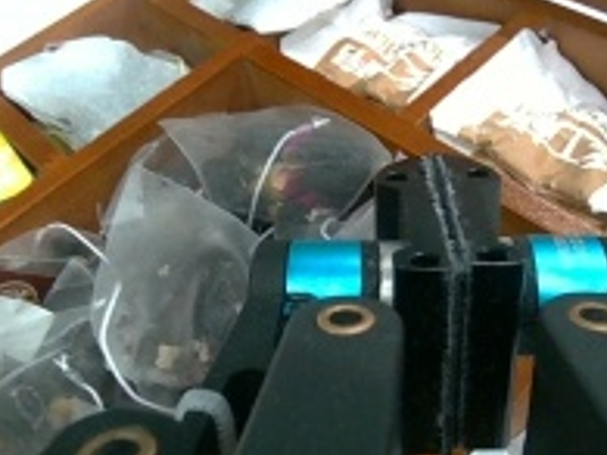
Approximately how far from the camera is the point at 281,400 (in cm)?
6.5

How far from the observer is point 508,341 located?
90 mm

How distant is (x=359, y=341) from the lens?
0.242 ft

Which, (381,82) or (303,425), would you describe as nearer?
(303,425)

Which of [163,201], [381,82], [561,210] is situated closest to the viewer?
[561,210]

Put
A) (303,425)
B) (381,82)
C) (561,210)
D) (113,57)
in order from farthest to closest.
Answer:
(113,57) > (381,82) > (561,210) > (303,425)

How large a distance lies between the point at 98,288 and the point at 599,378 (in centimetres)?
12.4

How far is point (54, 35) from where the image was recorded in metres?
0.23

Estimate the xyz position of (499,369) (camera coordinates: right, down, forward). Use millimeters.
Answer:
(27, 20, 92)

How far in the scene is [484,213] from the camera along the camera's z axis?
107 mm

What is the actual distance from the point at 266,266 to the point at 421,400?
3.0cm

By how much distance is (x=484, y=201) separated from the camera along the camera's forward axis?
0.11 meters

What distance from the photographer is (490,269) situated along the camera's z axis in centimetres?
8.9

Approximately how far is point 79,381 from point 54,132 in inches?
3.13

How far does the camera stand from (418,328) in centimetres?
9.1

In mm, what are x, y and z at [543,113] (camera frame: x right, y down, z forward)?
(62, -29, 170)

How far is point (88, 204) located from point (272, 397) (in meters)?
0.14

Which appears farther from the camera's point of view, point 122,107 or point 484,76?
point 122,107

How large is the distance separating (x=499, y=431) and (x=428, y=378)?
16 millimetres

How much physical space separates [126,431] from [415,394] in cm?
4.4

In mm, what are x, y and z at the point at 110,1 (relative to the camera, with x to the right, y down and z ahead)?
(-65, -76, 240)

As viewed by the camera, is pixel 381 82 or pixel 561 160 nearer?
pixel 561 160

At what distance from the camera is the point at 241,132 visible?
0.19 meters
